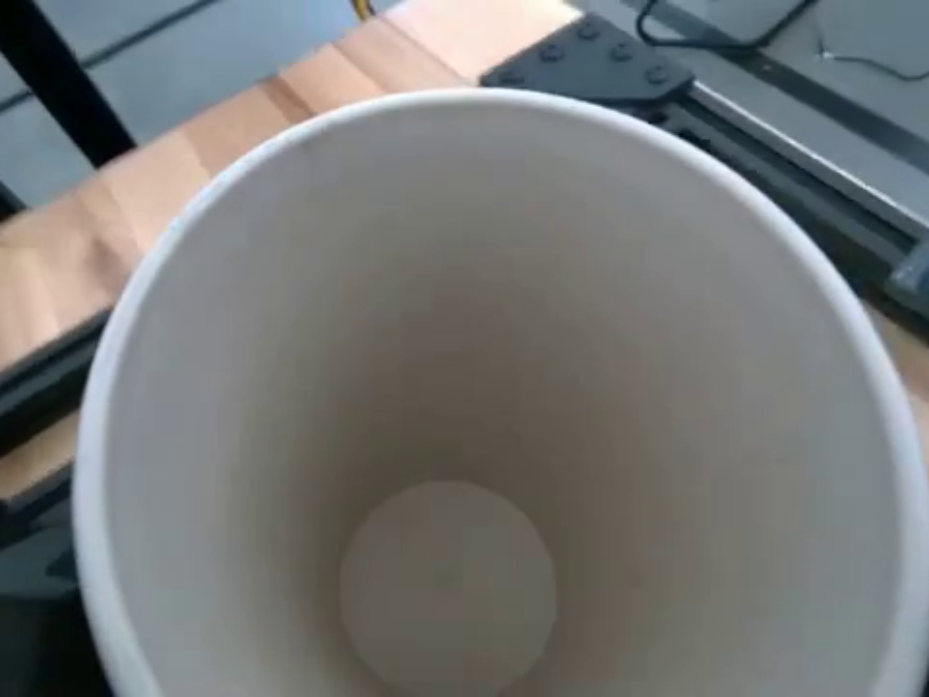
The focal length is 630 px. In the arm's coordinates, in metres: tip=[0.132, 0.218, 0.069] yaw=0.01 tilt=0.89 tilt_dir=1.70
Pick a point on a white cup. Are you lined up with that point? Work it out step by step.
White cup: pixel (502, 457)
Going straight down, the gripper lands at: (476, 527)
Offset right in the picture ≈ 0.007 m
Offset up in the picture ≈ 0.010 m
Picture right, in the arm's axes = (cos(yaw), sin(yaw)) = (cos(0.01), sin(0.01)) = (1.000, 0.010)
Picture up, in the arm's axes = (-sin(yaw), cos(yaw)) = (-0.010, 1.000)
Move = offset right × picture right + offset up × picture up = 0.007 × (1.000, 0.010) + 0.010 × (-0.010, 1.000) = (0.007, 0.010) m
Target = tip + move = (0.132, 0.218) + (0.007, 0.010) = (0.139, 0.228) m
Length of the move = √(0.007² + 0.010²) = 0.012 m
Lined up (within 0.02 m)? 0.012 < 0.02, so yes
